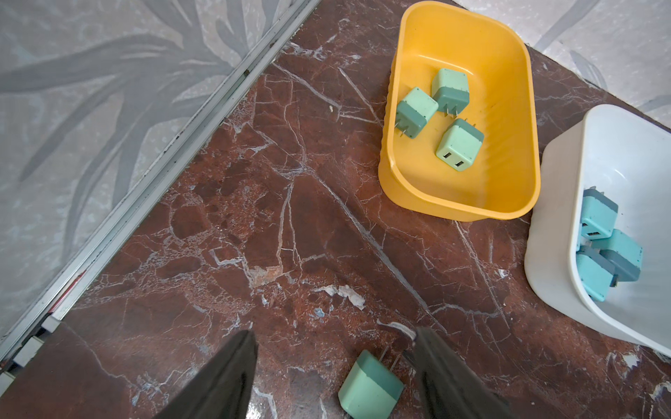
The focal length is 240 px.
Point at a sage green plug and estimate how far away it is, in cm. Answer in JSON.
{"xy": [460, 144], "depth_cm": 27.9}
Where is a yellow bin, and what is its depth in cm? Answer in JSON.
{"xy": [448, 37], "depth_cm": 31.3}
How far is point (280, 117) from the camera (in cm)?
28.9
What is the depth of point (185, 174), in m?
0.254
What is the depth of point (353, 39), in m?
0.337
